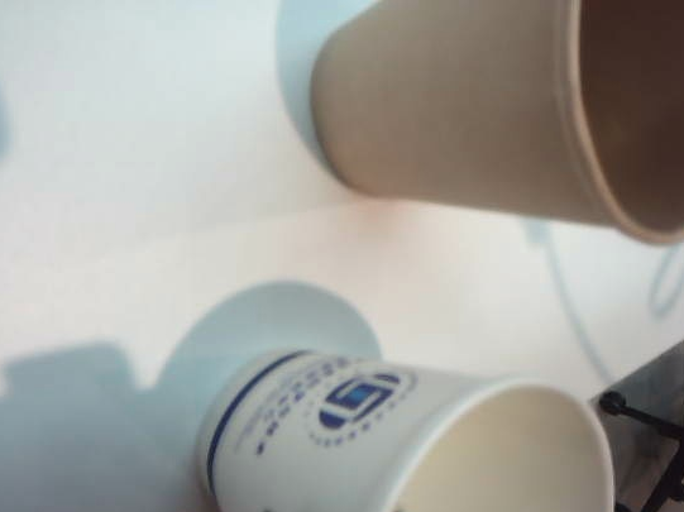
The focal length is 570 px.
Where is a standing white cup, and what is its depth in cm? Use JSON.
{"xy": [403, 469], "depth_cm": 9.3}
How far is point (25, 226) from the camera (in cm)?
12.6
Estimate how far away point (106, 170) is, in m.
0.134
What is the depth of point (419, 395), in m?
0.109
